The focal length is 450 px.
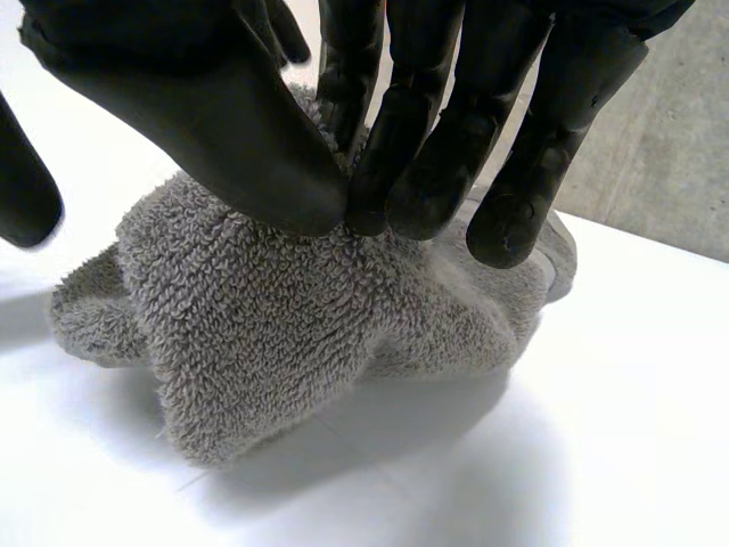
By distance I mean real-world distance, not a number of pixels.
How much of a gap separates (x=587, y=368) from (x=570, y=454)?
3.66 inches

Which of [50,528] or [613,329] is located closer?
[50,528]

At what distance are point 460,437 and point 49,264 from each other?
0.40 m

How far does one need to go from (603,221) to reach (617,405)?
1.158 feet

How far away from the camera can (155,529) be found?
228mm

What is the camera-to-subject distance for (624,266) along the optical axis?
1.637ft

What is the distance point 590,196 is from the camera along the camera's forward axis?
610 millimetres

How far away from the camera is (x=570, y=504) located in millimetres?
260

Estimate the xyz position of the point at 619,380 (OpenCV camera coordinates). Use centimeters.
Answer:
(20.4, 8.7, 35.1)

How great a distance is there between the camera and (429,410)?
0.31 metres

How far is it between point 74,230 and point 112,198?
7.5 cm

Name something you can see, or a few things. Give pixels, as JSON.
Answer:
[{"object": "towel", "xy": [286, 320]}]

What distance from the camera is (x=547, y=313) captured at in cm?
41.5

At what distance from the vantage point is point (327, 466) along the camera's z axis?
0.27 meters

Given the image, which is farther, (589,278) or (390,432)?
(589,278)

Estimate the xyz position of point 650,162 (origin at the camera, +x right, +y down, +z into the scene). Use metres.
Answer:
(0.362, -0.134, 0.554)

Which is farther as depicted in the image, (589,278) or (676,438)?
(589,278)

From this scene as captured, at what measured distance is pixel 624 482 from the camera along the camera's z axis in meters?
0.28
